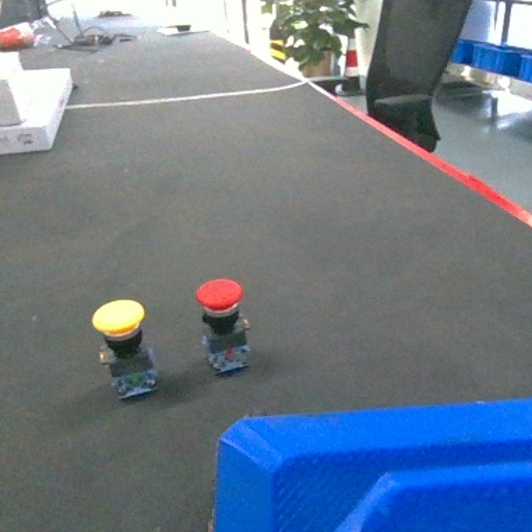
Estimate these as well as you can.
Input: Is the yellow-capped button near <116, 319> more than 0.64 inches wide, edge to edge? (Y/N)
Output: Y
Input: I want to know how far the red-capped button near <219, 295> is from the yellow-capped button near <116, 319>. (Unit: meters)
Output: 0.082 meters
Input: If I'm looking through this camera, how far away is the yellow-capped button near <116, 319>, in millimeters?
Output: 438 millimeters
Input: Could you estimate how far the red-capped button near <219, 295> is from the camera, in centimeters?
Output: 46.7 centimeters
